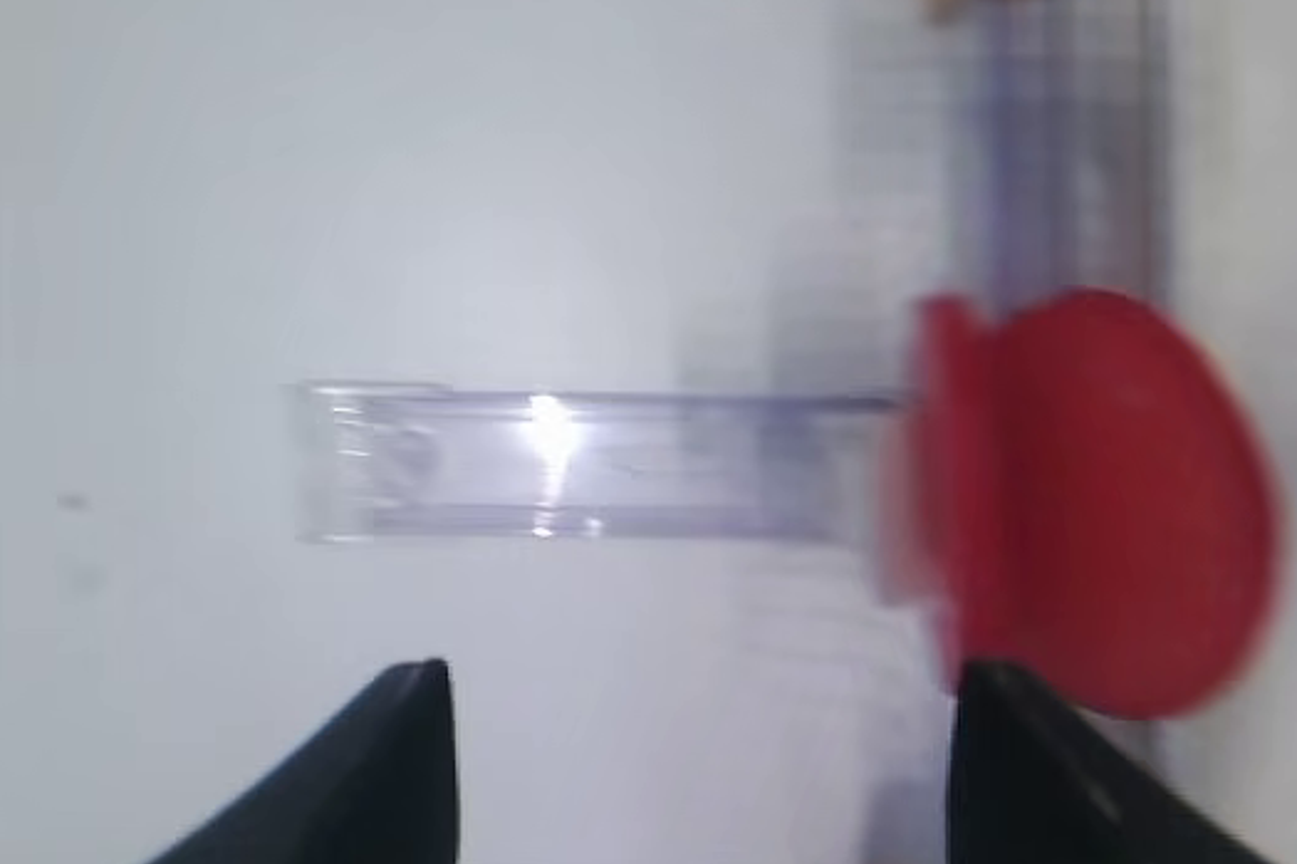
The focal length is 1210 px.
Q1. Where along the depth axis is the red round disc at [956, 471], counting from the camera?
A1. Approximately 0.212m.

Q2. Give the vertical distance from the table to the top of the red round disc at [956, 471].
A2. Approximately 0.077m.

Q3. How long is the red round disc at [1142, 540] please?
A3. Approximately 0.079m.

